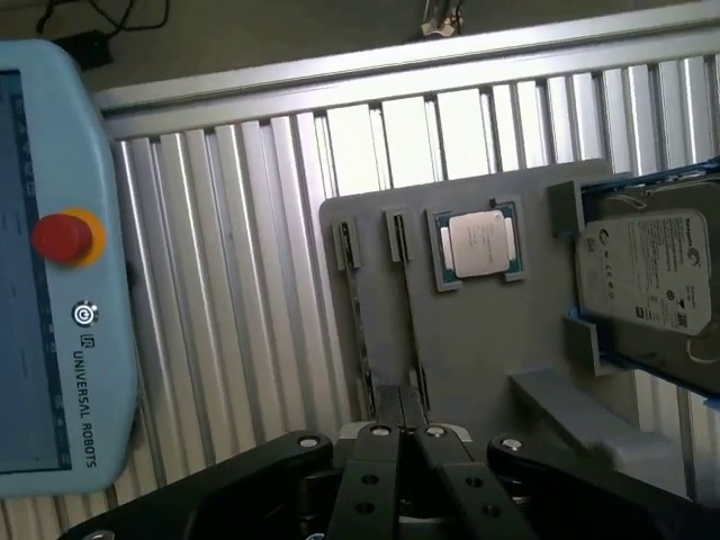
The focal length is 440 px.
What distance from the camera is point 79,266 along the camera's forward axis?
0.922 ft

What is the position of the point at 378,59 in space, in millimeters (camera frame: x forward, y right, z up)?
(310, 14, 152)

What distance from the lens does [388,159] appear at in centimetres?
31.8

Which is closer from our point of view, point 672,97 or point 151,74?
point 672,97

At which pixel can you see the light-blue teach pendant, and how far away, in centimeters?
(69,282), 28.2 centimeters

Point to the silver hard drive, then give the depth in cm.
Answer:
(646, 276), 23.4 cm

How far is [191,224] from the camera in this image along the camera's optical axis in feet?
1.052

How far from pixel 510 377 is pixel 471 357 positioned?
0.031 meters

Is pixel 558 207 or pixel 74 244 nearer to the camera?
pixel 74 244

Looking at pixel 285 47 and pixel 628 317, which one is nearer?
pixel 628 317

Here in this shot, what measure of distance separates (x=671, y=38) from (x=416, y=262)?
241 mm

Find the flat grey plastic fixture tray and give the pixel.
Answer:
(483,336)

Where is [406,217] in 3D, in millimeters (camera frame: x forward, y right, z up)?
(288, 31, 37)

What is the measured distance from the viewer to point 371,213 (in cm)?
31.2

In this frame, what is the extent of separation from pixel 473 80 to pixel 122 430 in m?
0.341

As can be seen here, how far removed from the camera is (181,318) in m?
0.326

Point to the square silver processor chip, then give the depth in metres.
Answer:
[478,244], 0.299 metres

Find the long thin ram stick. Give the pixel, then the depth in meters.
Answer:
(356, 325), 0.316 meters

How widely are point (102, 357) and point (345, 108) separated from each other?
23.5 centimetres

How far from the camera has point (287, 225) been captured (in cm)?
32.0

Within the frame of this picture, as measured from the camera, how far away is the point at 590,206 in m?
0.279

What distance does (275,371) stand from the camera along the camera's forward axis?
32.6cm
